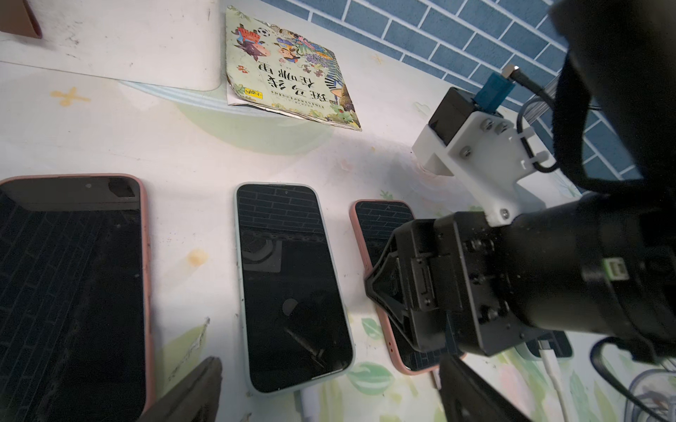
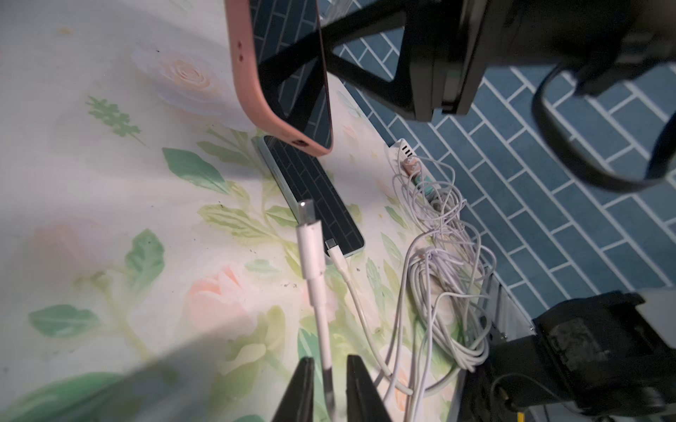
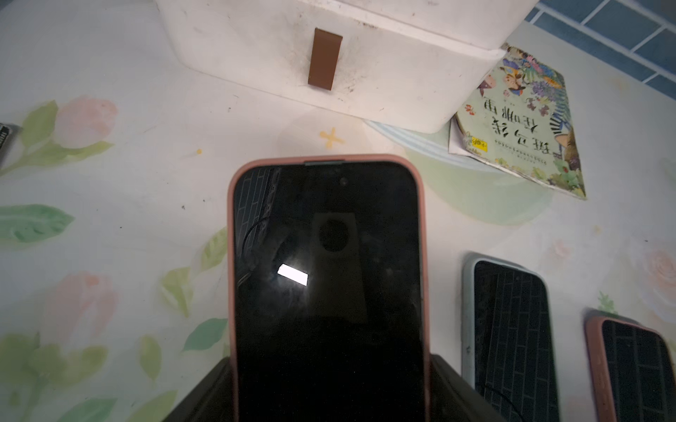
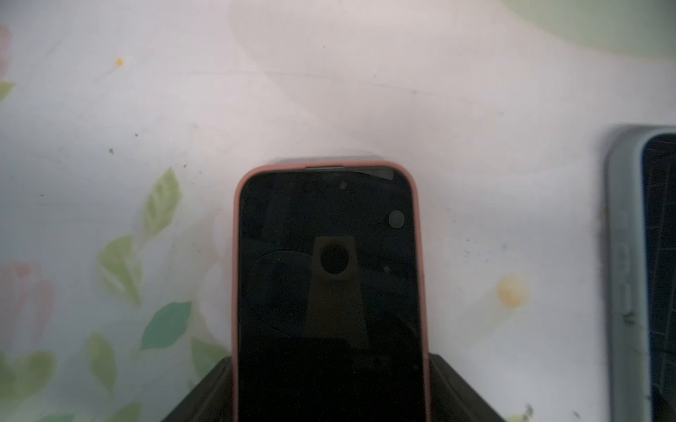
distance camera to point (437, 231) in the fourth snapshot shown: 10.1 centimetres.
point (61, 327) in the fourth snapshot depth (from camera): 10.6 centimetres.
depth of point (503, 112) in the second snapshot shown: 50.0 centimetres.
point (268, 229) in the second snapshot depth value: 20.0 centimetres.
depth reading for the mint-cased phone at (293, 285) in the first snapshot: 17.4 centimetres.
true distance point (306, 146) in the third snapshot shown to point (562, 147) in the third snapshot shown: 30.8 centimetres.
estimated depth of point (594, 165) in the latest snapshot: 10.1 centimetres.
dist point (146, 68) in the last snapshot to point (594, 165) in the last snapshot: 21.2 centimetres.
